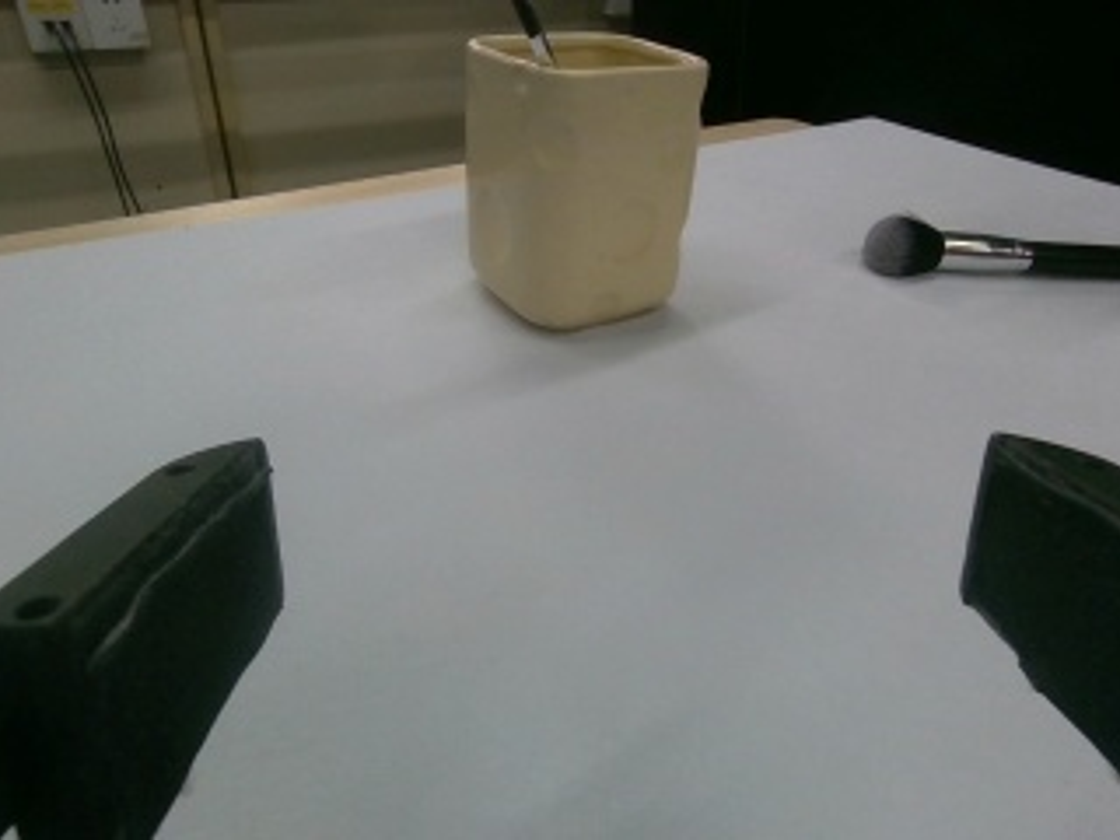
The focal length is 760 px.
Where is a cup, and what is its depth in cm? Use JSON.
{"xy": [586, 127], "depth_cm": 27.9}
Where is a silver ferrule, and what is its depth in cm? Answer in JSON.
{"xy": [974, 253], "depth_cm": 40.1}
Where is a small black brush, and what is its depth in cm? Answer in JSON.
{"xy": [915, 250], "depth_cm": 39.3}
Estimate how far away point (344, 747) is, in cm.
17.3
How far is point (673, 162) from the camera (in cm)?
30.8
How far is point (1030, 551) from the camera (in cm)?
8.3
